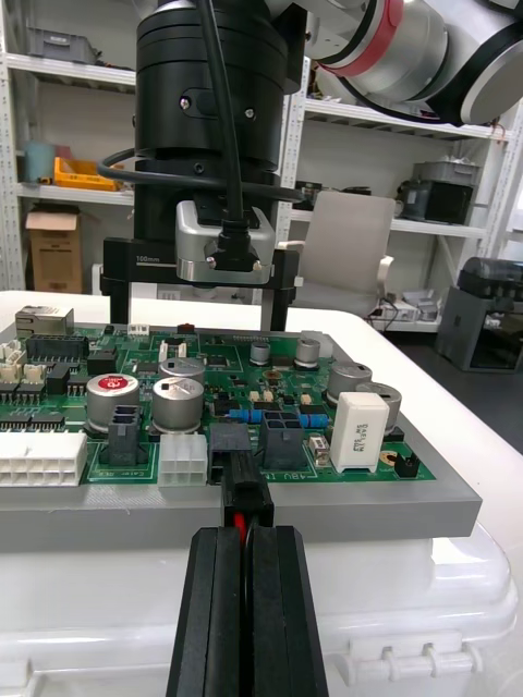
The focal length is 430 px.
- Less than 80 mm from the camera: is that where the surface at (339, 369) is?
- No.
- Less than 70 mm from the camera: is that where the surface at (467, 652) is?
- No.
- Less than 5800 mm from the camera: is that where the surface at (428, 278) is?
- Yes.
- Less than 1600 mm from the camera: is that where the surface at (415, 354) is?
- No.
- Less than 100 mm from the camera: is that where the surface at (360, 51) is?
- No.
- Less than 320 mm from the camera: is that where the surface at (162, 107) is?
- Yes.
